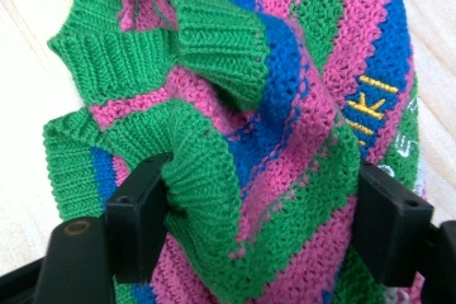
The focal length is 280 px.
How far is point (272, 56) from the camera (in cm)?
7.0
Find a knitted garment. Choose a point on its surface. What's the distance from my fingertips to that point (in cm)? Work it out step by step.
Where the fingertips would meet: at (248, 168), depth ≈ 11.2 cm
Knitted garment: at (261, 86), depth ≈ 7.1 cm
Forward = object depth - fingertip depth = 7.1 - 11.2 = -4.1 cm
Right of the fingertips ≈ 0.0 cm
Down from the fingertips ≈ -2.3 cm
Distance = √(forward² + right² + down²) = √((-4.1)² + 0.0² + (-2.3)²) = 4.7 cm
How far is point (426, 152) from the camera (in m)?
0.114
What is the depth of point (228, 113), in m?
0.079
